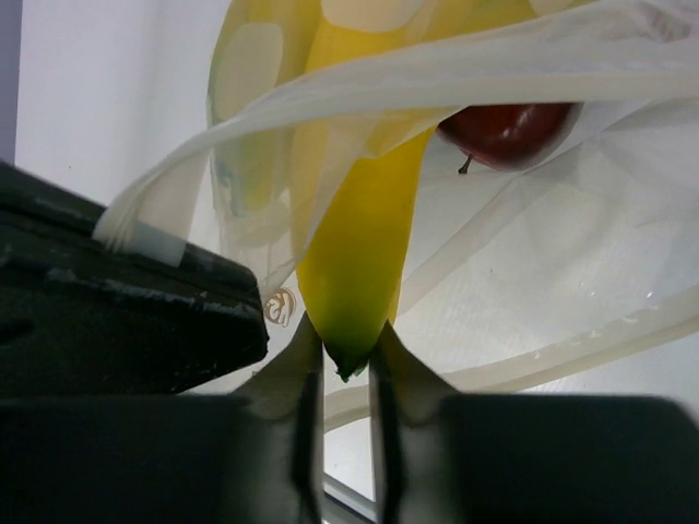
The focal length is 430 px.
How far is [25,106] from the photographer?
466mm

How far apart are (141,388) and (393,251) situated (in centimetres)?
6.7

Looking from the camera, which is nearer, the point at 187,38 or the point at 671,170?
the point at 671,170

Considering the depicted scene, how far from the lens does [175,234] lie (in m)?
0.071

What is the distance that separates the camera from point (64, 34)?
422 mm

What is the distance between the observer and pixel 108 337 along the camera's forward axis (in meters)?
0.063

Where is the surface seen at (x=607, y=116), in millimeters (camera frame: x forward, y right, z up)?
(243, 146, 86)

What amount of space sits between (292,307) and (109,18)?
32.1cm

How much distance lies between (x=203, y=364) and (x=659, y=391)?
0.282 metres

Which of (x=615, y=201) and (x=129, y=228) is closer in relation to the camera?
(x=129, y=228)

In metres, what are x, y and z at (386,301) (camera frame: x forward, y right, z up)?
(0.116, 0.009, -0.009)

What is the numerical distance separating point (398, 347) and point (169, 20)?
38.5cm

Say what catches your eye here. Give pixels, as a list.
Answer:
- dark red apple (508,129)

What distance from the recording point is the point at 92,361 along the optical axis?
0.211 ft

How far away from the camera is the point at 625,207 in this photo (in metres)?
0.247

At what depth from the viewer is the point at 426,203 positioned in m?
0.295

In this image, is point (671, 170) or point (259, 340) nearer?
point (259, 340)

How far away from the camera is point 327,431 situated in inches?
14.18
